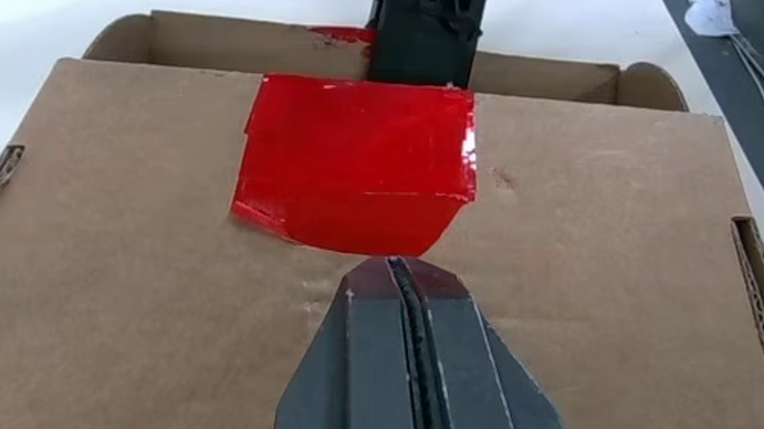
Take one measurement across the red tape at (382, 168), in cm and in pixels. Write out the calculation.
True size ≈ 4.6 cm
Opposite edges: (244, 158), (474, 176)
Size in the image = √((474 - 244)² + (176 - 158)²) = 231 px
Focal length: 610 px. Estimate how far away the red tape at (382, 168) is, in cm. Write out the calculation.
Distance = focal length × true size / size in the image = 610 × 4.6 / 231 = 12.1 cm
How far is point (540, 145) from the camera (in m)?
0.129
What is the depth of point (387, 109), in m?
0.128
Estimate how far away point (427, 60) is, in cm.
17.3
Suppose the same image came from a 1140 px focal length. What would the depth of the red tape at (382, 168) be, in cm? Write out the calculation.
Distance = focal length × true size / size in the image = 1140 × 4.6 / 231 = 22.7 cm
